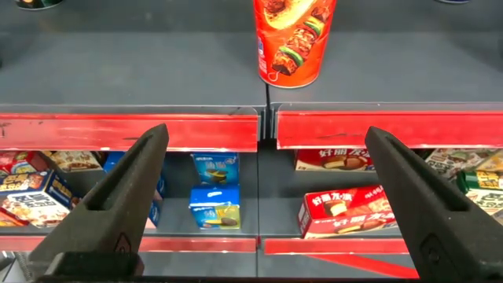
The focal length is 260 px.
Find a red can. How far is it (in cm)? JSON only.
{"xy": [294, 20], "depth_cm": 23.7}
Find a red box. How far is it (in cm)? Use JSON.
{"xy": [341, 211], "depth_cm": 51.5}
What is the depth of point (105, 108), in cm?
26.5
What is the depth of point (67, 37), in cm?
34.4
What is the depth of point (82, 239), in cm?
6.6
